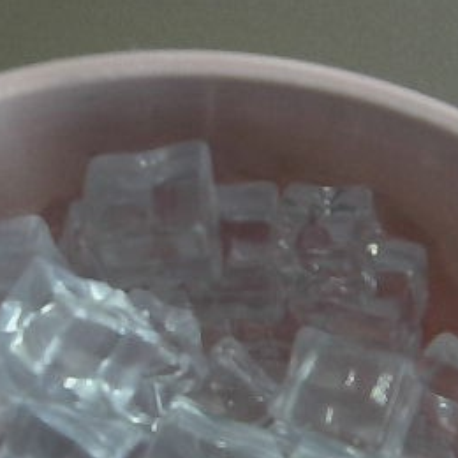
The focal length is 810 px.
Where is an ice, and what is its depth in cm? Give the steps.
Location: (351, 391)
Edge pixels: (289, 372), (413, 412)
Size in the image = sqrt((413 - 289)^2 + (412 - 372)^2) = 130 px
True size: about 2.8 cm
Depth = focal length * true size / size in the image = 810 * 2.8 / 130 = 17.4 cm
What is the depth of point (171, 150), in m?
0.160
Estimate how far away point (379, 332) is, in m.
0.172
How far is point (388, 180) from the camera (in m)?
0.151
